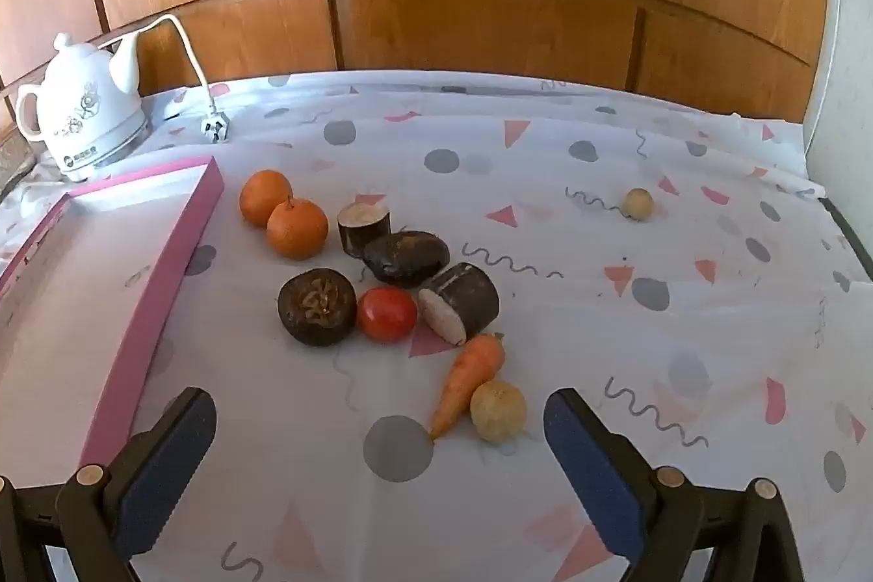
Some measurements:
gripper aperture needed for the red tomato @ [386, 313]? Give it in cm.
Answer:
3 centimeters
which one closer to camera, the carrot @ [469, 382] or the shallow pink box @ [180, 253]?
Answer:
The carrot
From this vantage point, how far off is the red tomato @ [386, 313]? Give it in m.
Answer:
0.20 meters
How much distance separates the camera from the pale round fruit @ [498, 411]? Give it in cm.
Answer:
15 centimeters
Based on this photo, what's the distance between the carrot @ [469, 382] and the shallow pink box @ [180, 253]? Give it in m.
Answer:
0.19 meters
